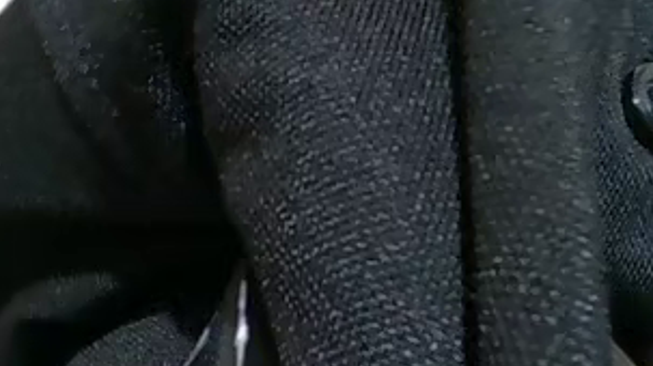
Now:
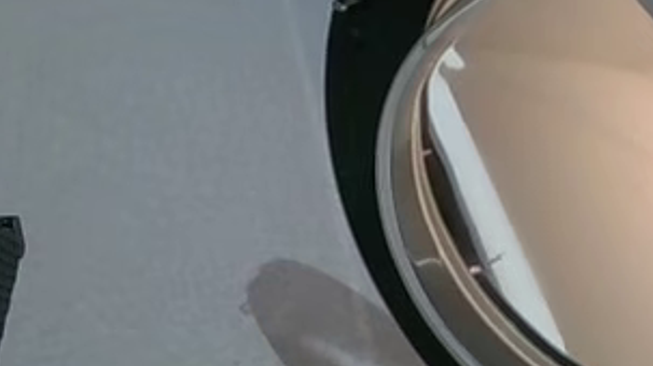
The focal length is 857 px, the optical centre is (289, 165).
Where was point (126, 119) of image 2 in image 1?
hidden
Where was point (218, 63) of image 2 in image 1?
hidden
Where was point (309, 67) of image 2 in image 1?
hidden
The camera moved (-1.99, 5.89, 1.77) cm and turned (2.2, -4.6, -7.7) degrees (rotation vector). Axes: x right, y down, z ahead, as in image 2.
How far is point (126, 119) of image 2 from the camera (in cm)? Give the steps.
Match in image 1: hidden, so can't triangulate
Depth by eye ≈ 94.9 cm
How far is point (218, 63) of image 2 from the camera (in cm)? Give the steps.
Match in image 1: hidden, so can't triangulate
Depth by eye ≈ 106.8 cm
